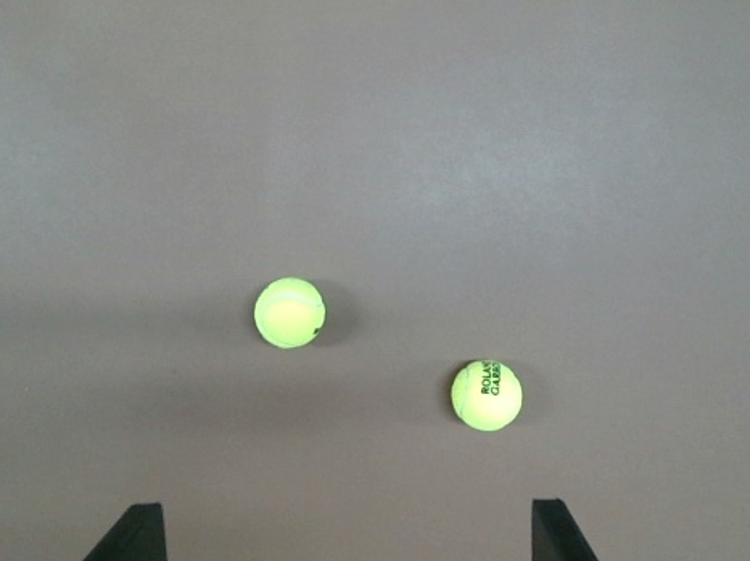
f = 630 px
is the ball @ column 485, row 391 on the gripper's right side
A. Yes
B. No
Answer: A. Yes
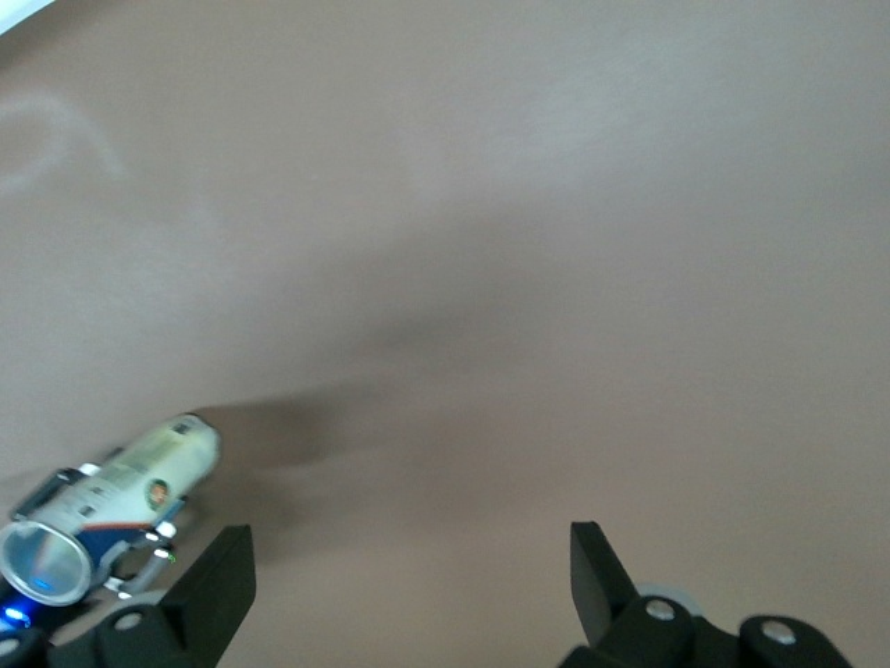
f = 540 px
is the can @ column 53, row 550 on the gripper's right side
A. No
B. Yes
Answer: A. No
